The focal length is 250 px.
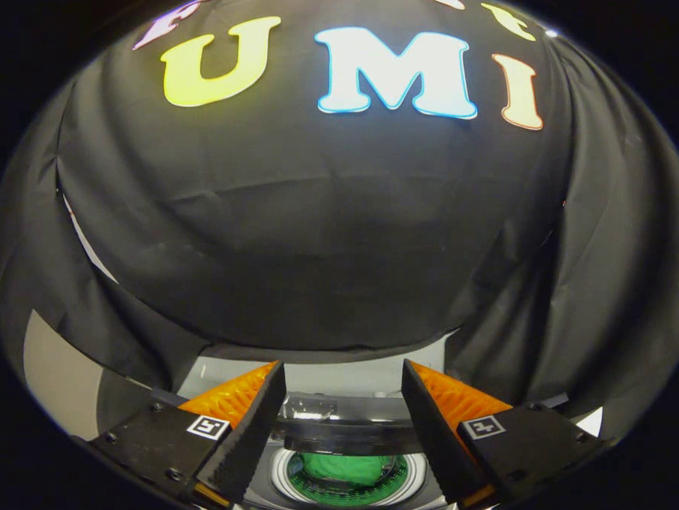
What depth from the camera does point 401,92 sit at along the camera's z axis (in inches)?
16.19

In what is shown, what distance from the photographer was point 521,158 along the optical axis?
49.4cm

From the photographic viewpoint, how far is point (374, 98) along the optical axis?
0.430 metres

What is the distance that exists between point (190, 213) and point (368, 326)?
78.2cm

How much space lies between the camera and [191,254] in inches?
27.08

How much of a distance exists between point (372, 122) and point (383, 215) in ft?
0.884

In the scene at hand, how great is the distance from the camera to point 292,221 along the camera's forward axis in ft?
2.069

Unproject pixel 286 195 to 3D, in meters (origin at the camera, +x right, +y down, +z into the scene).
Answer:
(-0.132, -0.170, 0.586)

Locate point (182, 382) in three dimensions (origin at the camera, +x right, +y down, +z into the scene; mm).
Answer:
(-880, 778, 968)

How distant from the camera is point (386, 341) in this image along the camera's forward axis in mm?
1024

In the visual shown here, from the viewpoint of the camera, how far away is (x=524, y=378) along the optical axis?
606 millimetres

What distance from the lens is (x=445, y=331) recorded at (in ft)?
3.434

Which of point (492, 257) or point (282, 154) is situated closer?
point (282, 154)

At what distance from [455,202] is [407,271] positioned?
290 millimetres

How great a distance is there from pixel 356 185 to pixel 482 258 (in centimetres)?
52.0

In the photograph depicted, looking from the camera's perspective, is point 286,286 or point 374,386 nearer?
point 286,286

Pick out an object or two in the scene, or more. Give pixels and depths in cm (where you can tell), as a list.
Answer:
- black cloth wall (328,238): 66.6 cm
- dark lid (343,430)
- washing machine (343,381): 97.0 cm
- green garment (347,466)

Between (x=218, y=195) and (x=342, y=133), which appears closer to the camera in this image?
(x=342, y=133)
